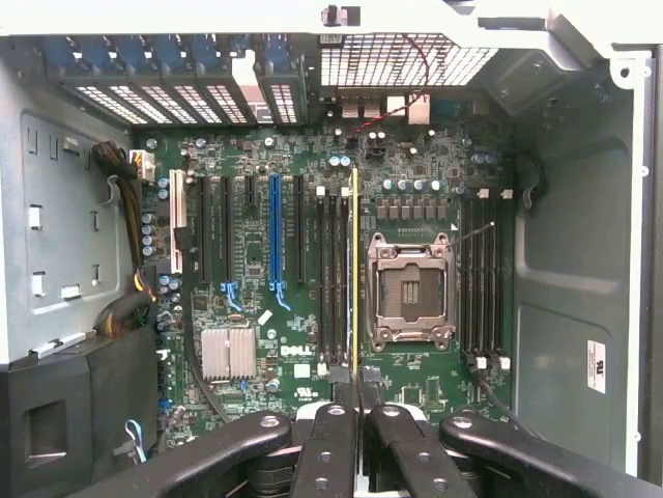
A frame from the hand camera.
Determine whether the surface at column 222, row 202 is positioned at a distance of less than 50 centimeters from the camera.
Yep.
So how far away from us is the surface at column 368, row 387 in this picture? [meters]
The depth is 0.138 meters.
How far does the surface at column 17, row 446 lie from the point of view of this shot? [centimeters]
21.0 centimeters, roughly.
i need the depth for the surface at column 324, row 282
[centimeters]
It's about 35.2 centimeters away.
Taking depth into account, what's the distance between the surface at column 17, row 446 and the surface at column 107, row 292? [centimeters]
It's about 12.0 centimeters.
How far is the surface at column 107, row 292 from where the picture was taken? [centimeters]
The surface at column 107, row 292 sits about 30.7 centimeters away.
